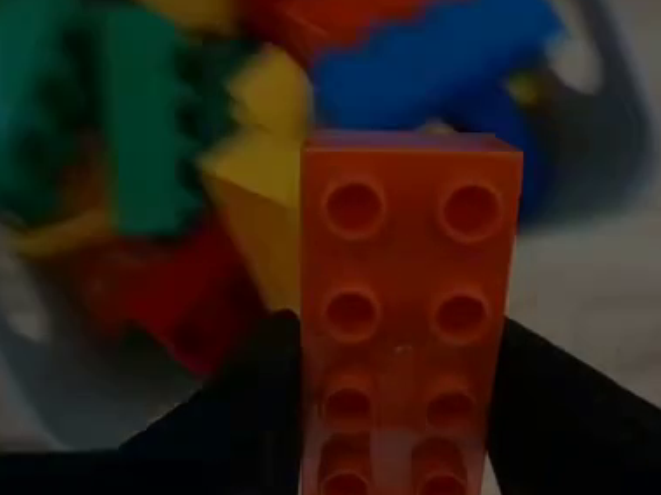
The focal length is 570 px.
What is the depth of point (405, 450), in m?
0.094
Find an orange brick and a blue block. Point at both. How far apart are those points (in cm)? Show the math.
Orange brick: pixel (408, 196), depth ≈ 7.9 cm
Blue block: pixel (429, 58), depth ≈ 13.3 cm
Difference in the image plane ≈ 3.9 cm
Depth difference = 13.3 - 7.9 = 5.4 cm
Straight-line distance = √(difference in the image plane² + depth difference²) = √(3.9² + 5.4²) = 6.7 cm
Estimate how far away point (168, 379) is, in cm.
17.2
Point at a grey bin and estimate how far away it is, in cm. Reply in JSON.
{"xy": [95, 391], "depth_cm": 16.2}
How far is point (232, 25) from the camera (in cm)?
19.0
